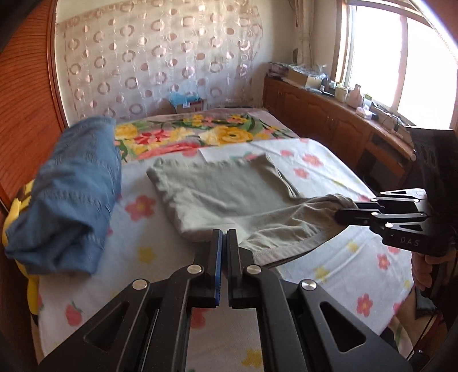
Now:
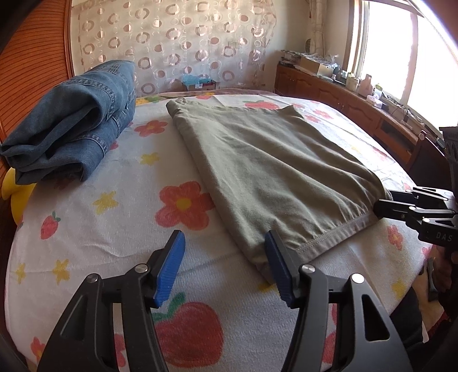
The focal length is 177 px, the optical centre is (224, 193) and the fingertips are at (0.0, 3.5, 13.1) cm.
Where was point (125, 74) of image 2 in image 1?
[105, 154]
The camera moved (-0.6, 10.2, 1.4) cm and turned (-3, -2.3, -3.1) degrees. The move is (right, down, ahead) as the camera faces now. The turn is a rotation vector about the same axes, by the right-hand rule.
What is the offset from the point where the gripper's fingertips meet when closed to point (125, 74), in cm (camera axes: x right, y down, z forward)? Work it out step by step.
Same point in image 1: (105, 154)
Lens distortion: too large to triangulate
Depth ≈ 19.0 cm
Right of the camera ≈ -14.7 cm
Down from the camera ≈ -17.7 cm
Offset = (right, down, depth) - fingertips = (-14.7, -17.7, 19.0) - (0.0, 3.5, 13.1) = (-14.7, -21.2, 5.9) cm
Between the fingers? no
